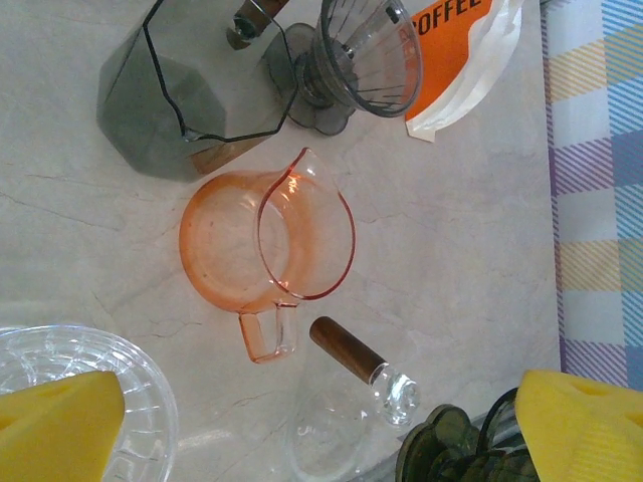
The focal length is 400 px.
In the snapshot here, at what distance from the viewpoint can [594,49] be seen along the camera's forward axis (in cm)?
68.9

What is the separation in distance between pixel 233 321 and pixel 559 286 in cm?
65.3

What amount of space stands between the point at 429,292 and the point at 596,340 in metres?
0.437

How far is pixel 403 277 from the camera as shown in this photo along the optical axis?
1.367 ft

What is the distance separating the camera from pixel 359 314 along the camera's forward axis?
1.223ft

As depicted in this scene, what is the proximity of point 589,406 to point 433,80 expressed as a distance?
0.388m

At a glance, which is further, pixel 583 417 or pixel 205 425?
pixel 205 425

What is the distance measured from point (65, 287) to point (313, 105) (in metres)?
0.231

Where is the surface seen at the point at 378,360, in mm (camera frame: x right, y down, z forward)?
(42, 80, 264)

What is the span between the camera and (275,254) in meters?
0.319

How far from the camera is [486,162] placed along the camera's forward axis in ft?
1.775

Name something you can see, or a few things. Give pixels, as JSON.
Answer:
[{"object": "orange jug", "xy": [266, 251]}, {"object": "clear ribbed dish", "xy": [151, 402]}]

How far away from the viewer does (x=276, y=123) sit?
21.5cm

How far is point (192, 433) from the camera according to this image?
268 millimetres

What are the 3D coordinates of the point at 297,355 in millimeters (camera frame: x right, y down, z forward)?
(-15, 94, 326)

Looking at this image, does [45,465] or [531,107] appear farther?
[531,107]

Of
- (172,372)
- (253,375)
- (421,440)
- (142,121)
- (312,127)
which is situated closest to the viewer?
(142,121)

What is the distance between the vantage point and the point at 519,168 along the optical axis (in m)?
0.606
